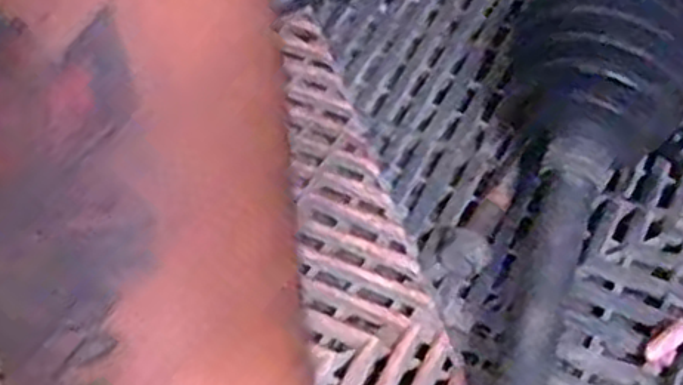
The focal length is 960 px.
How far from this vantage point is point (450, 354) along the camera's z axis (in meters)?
0.396

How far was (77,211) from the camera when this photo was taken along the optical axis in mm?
193

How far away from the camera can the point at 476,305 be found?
406 millimetres

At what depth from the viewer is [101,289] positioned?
194 millimetres

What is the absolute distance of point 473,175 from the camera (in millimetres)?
437

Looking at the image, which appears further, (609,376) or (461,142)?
(461,142)

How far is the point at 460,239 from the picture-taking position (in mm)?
408

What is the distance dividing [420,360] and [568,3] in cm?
20.3

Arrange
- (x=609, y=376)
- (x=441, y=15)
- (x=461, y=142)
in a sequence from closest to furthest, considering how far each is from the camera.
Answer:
(x=609, y=376) < (x=461, y=142) < (x=441, y=15)

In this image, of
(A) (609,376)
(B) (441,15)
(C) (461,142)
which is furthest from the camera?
(B) (441,15)

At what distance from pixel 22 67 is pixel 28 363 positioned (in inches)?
2.39

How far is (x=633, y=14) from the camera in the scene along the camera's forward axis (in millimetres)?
470

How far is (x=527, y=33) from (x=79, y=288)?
12.98 inches

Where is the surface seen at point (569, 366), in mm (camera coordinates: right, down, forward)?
(92, 70, 385)

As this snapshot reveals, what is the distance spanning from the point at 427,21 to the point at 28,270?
333 mm

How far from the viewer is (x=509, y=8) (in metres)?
0.490

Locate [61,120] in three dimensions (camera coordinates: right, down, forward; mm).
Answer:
(-55, -14, 192)

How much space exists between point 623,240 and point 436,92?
0.393 ft

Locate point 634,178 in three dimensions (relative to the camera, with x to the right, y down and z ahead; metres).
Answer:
(0.135, -0.006, 0.430)

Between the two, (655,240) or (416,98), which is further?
(416,98)

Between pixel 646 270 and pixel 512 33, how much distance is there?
5.66 inches

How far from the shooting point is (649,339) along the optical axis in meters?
0.380
